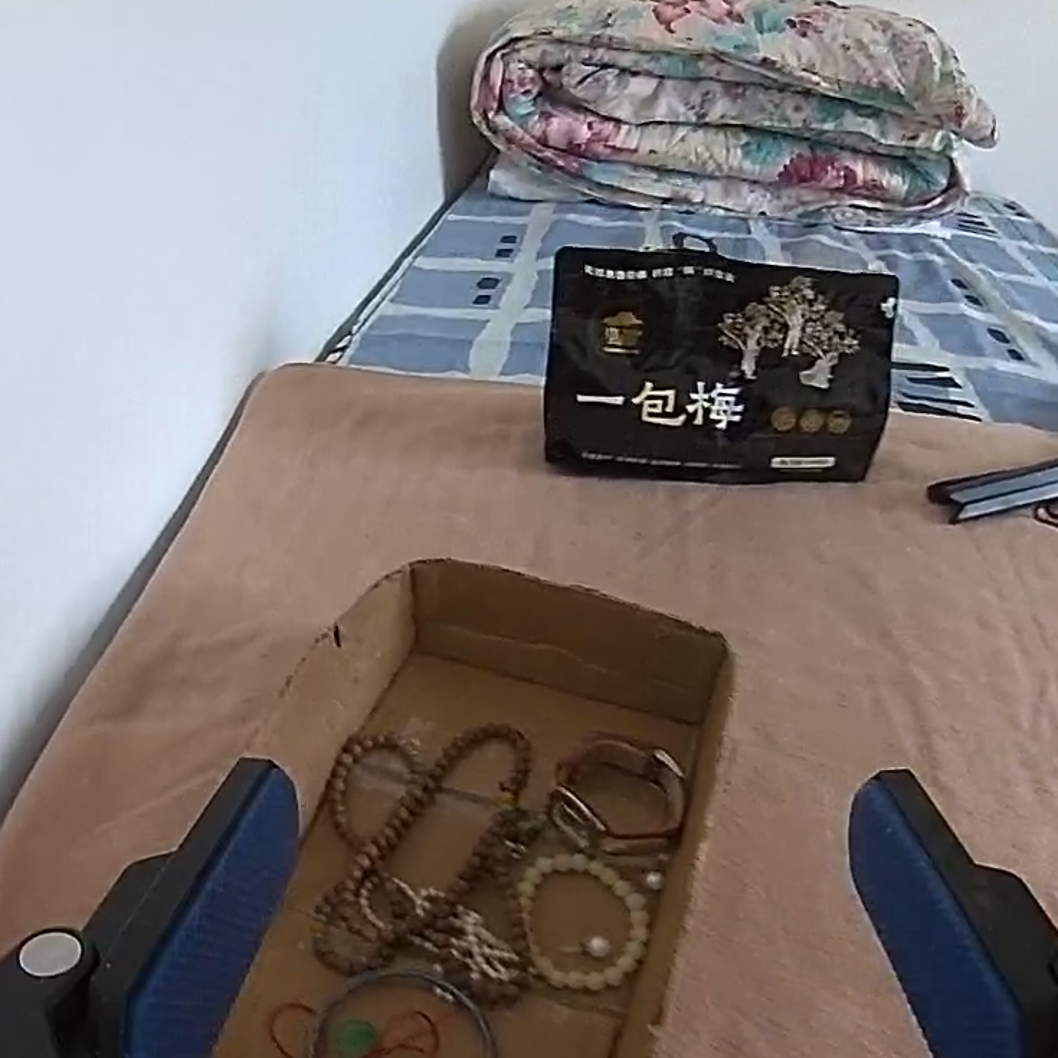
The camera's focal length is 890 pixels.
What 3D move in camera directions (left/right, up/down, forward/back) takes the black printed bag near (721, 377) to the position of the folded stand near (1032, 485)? right by 25 centimeters / down by 7 centimeters / forward by 2 centimeters
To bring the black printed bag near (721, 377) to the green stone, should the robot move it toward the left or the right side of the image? left
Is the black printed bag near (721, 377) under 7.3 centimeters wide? no
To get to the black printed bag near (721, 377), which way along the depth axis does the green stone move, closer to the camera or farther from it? farther
